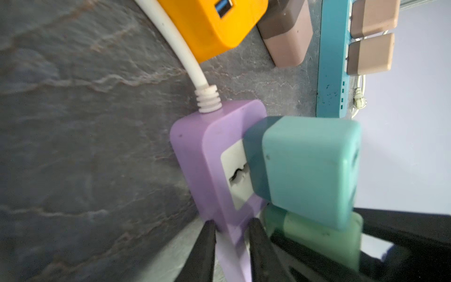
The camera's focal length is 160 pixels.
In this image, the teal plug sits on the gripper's right.
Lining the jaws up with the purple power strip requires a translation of one inch to the left and two inches up.
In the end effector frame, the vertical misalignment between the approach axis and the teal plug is two inches up.
